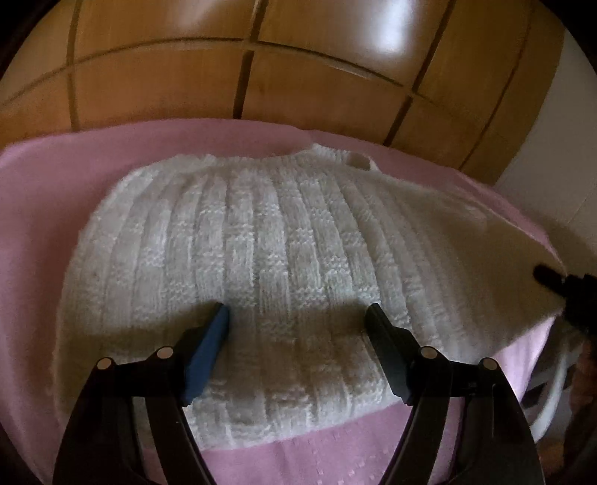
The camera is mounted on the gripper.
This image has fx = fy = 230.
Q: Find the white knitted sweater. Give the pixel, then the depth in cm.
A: (284, 261), 14.9 centimeters
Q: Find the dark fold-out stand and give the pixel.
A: No dark fold-out stand in this image.
